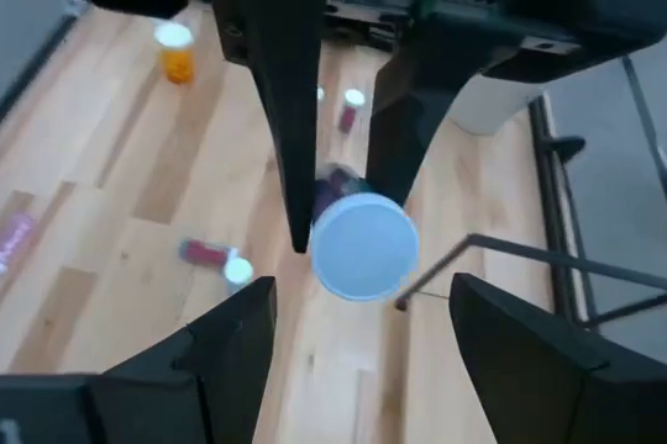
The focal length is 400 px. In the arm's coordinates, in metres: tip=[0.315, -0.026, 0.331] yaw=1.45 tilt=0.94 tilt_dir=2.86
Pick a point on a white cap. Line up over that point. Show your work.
White cap: at (363, 236)
Going straight down, the gripper lands at: (364, 292)
Gap right in the image ≈ -0.005 m
Gap up in the image ≈ 0.006 m
Image right, in the arm's axes = (cos(yaw), sin(yaw)) = (cos(1.45), sin(1.45)) = (0.121, 0.993)
Image up, in the arm's axes = (-sin(yaw), cos(yaw)) = (-0.993, 0.121)
Move = gap right * image right + gap up * image up = -0.005 * (0.121, 0.993) + 0.006 * (-0.993, 0.121) = (-0.007, -0.004) m
Target = tip + move = (0.315, -0.026) + (-0.007, -0.004) = (0.308, -0.030) m
Distance to move = sqrt((-0.007)^2 + (-0.004)^2) = 0.008 m
Lined up before the move (within 0.02 m)? 0.008 < 0.02, so yes
